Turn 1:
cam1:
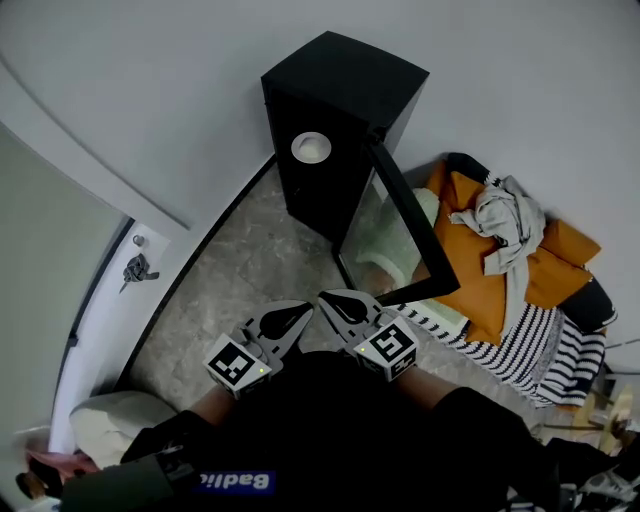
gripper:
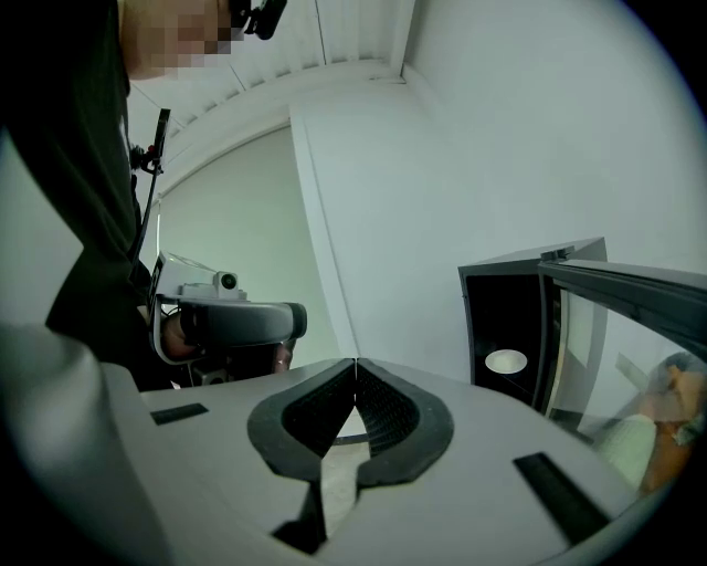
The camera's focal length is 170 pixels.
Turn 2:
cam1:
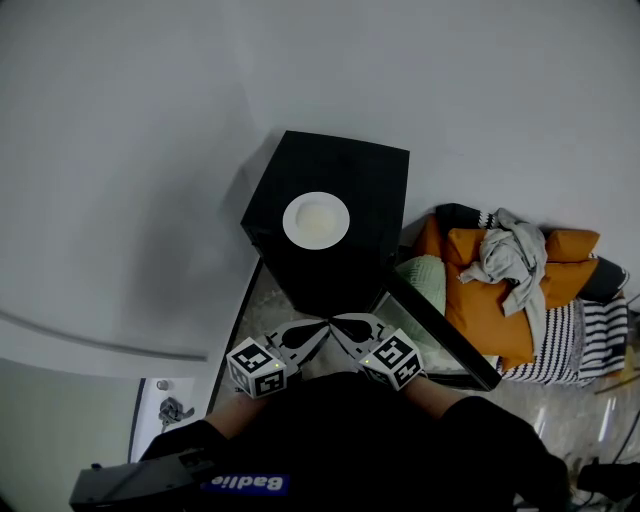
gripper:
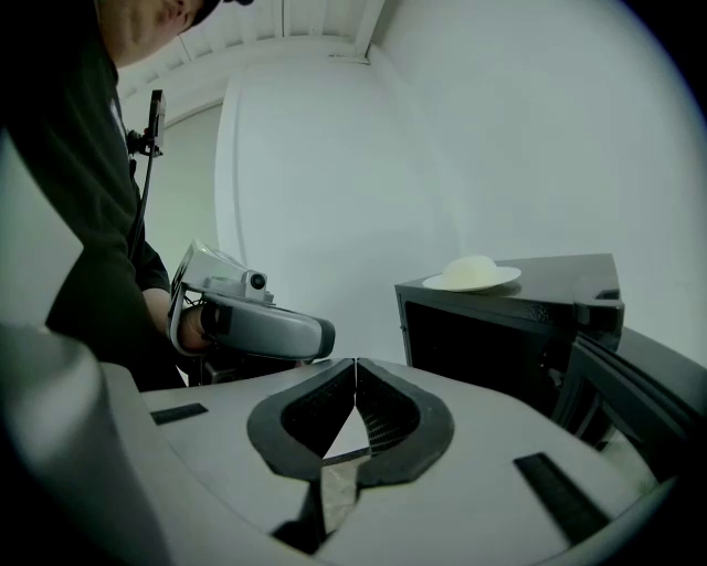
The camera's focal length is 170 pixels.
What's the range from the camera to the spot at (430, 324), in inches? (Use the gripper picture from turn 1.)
34.4 inches
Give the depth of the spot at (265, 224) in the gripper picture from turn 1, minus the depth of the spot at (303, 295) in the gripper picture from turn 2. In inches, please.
13.9 inches
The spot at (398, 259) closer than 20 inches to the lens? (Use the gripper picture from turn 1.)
no
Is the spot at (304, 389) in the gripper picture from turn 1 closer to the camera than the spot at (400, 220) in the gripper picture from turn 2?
yes
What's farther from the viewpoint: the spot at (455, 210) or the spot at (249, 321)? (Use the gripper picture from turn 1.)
the spot at (455, 210)
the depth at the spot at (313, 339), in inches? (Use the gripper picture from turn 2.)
3.4 inches
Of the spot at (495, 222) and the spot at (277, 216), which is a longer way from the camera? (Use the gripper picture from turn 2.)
the spot at (277, 216)
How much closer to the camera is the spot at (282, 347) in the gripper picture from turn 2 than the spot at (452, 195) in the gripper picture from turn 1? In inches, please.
30.2 inches
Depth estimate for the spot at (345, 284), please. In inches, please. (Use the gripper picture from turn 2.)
27.3 inches
